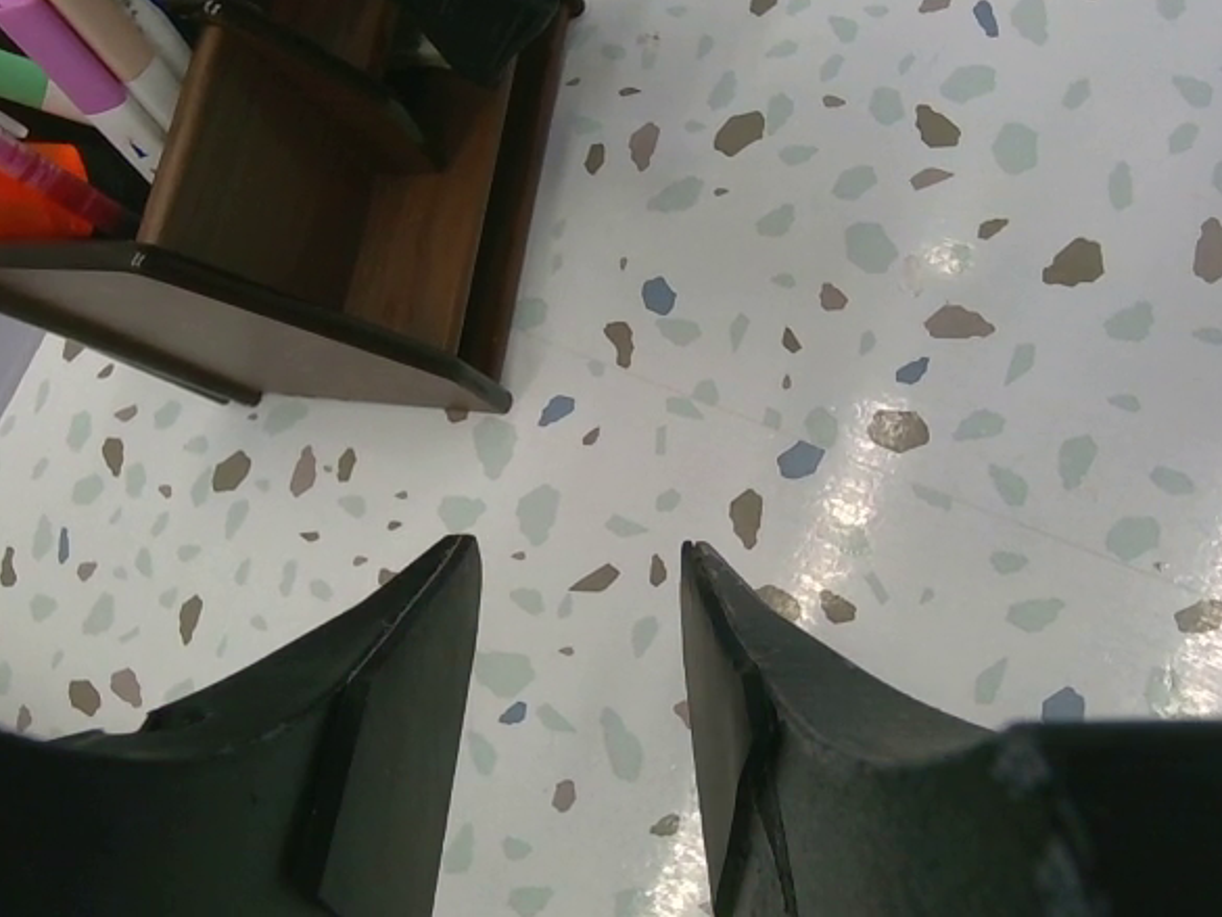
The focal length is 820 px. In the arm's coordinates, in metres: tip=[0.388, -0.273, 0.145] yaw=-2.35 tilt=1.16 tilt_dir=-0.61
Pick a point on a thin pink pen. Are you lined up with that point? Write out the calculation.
Thin pink pen: pixel (26, 155)
Where the gripper would land, going straight down: (735, 604)
Offset right in the image ≈ -0.163 m
Offset up in the image ≈ 0.116 m
Image right, in the arm's axes = (cos(yaw), sin(yaw)) = (cos(-2.35), sin(-2.35)) = (-0.703, -0.711)
Image up, in the arm's axes = (-sin(yaw), cos(yaw)) = (0.711, -0.703)
Move = offset right × image right + offset up × image up = -0.163 × (-0.703, -0.711) + 0.116 × (0.711, -0.703) = (0.197, 0.034) m
Target = tip + move = (0.388, -0.273) + (0.197, 0.034) = (0.585, -0.239) m
Distance to move = √(0.197² + 0.034²) = 0.200 m
Lined up (within 0.02 m)? 0.200 ≥ 0.02, so no
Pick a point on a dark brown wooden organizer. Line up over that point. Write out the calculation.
Dark brown wooden organizer: pixel (297, 184)
Where the gripper would land, going straight down: (735, 604)
Offset right in the image ≈ -0.115 m
Offset up in the image ≈ 0.127 m
Image right, in the arm's axes = (cos(yaw), sin(yaw)) = (cos(-2.35), sin(-2.35)) = (-0.703, -0.711)
Image up, in the arm's axes = (-sin(yaw), cos(yaw)) = (0.711, -0.703)
Move = offset right × image right + offset up × image up = -0.115 × (-0.703, -0.711) + 0.127 × (0.711, -0.703) = (0.171, -0.008) m
Target = tip + move = (0.388, -0.273) + (0.171, -0.008) = (0.559, -0.281) m
Distance to move = √(0.171² + (-0.008)²) = 0.171 m
Already lined up (within 0.02 m)? 0.171 ≥ 0.02, so no
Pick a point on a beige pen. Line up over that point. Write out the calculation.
Beige pen: pixel (99, 11)
Where the gripper would land, going straight down: (735, 604)
Offset right in the image ≈ -0.119 m
Offset up in the image ≈ 0.136 m
Image right, in the arm's axes = (cos(yaw), sin(yaw)) = (cos(-2.35), sin(-2.35)) = (-0.703, -0.711)
Image up, in the arm's axes = (-sin(yaw), cos(yaw)) = (0.711, -0.703)
Move = offset right × image right + offset up × image up = -0.119 × (-0.703, -0.711) + 0.136 × (0.711, -0.703) = (0.180, -0.011) m
Target = tip + move = (0.388, -0.273) + (0.180, -0.011) = (0.568, -0.284) m
Distance to move = √(0.180² + (-0.011)²) = 0.180 m
Already lined up (within 0.02 m)? 0.180 ≥ 0.02, so no
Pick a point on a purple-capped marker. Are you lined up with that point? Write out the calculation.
Purple-capped marker: pixel (59, 40)
Where the gripper would land, going straight down: (735, 604)
Offset right in the image ≈ -0.127 m
Offset up in the image ≈ 0.127 m
Image right, in the arm's axes = (cos(yaw), sin(yaw)) = (cos(-2.35), sin(-2.35)) = (-0.703, -0.711)
Image up, in the arm's axes = (-sin(yaw), cos(yaw)) = (0.711, -0.703)
Move = offset right × image right + offset up × image up = -0.127 × (-0.703, -0.711) + 0.127 × (0.711, -0.703) = (0.180, 0.001) m
Target = tip + move = (0.388, -0.273) + (0.180, 0.001) = (0.568, -0.272) m
Distance to move = √(0.180² + 0.001²) = 0.180 m
Lined up (within 0.02 m)? 0.180 ≥ 0.02, so no
